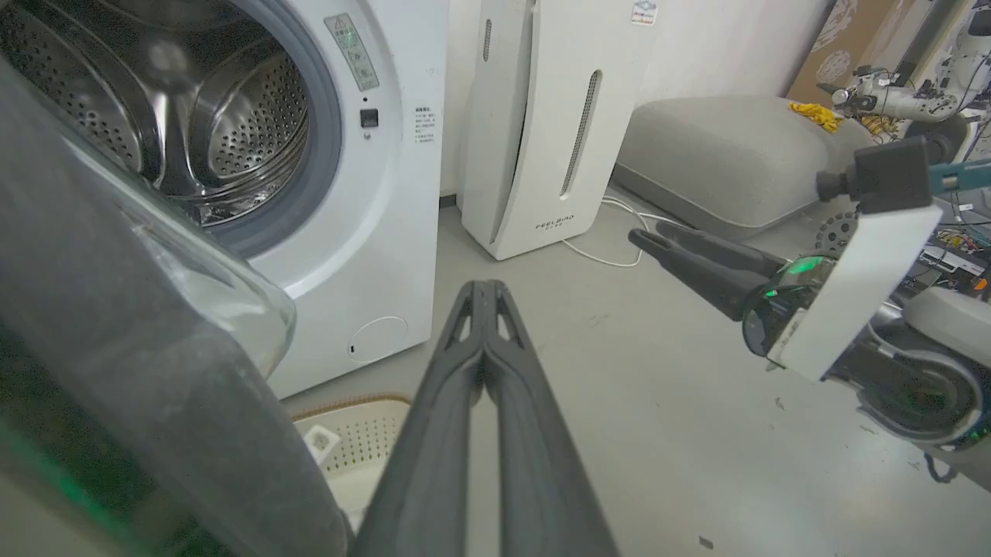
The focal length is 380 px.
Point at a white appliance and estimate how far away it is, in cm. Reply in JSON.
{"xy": [566, 49], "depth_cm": 74.4}
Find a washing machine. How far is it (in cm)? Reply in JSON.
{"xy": [259, 103], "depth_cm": 72.1}
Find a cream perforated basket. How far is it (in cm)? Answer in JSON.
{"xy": [362, 418], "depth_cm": 55.3}
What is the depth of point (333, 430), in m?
0.55
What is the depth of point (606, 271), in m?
1.10
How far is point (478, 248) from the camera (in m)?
1.12
